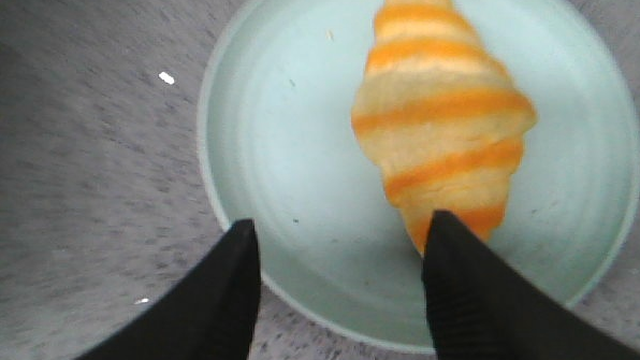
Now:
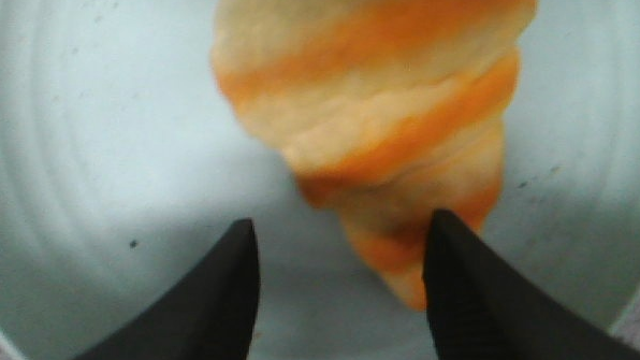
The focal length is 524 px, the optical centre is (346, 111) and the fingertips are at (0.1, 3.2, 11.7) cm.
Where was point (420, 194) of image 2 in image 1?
[453, 199]
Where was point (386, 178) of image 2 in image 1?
[436, 184]
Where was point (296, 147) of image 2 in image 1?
[390, 159]
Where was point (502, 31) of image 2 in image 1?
[510, 121]
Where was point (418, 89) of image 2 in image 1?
[460, 140]
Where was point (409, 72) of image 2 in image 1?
[456, 130]
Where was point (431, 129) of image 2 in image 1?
[465, 162]
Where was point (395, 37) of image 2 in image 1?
[451, 110]
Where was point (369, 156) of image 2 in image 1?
[429, 169]
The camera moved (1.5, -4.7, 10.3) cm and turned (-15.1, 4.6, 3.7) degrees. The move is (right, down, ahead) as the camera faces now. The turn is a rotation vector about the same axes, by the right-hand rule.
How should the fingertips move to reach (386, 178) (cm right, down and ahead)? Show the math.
Match in image 1: (436, 184)
Lens distortion: small
Corrected for the turn = (436, 184) rotated by (15.1, -4.6, -3.7) degrees = (393, 41)
Disparity in y = 41 - 178 = -137 px
Pixels from centre = 41 - 111 = -70 px
Depth = (focal length * move down - pixels from centre * move ahead) / disparity = (524 * (-4.7) - (-70) * 10.3) / (-137) = (-2462.8 - (-721)) / (-137) = -1741.8 / (-137) = 12.7 cm
Right of the camera = (x - centre x) * depth / focal length = (386 - 346) * 12.7 / 524 = 1.0 cm
Down from the camera = (y - centre y) * depth / focal length = (178 - 111) * 12.7 / 524 = 1.6 cm
Offset = (right, down, depth) - fingertips = (1.0, 1.6, 12.7) - (0.1, 3.2, 11.7) = (0.9, -1.6, 1.0) cm
Between the fingers? maybe
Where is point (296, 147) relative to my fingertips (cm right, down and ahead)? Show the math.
Match in image 1: (390, 159)
Lens distortion: small
Corrected for the turn = (390, 159) rotated by (15.1, -4.6, -3.7) degrees = (346, 18)
Disparity in y = 18 - 147 = -129 px
Pixels from centre = 18 - 111 = -93 px
Depth = (focal length * move down - pixels from centre * move ahead) / disparity = (524 * (-4.7) - (-93) * 10.3) / (-129) = (-2462.8 - (-957.9)) / (-129) = -1504.9 / (-129) = 11.7 cm
Right of the camera = (x - centre x) * depth / focal length = (296 - 346) * 11.7 / 524 = -1.1 cm
Down from the camera = (y - centre y) * depth / focal length = (147 - 111) * 11.7 / 524 = 0.8 cm
Offset = (right, down, depth) - fingertips = (-1.1, 0.8, 11.7) - (0.1, 3.2, 11.7) = (-1.2, -2.4, 0.0) cm
Between the fingers? no
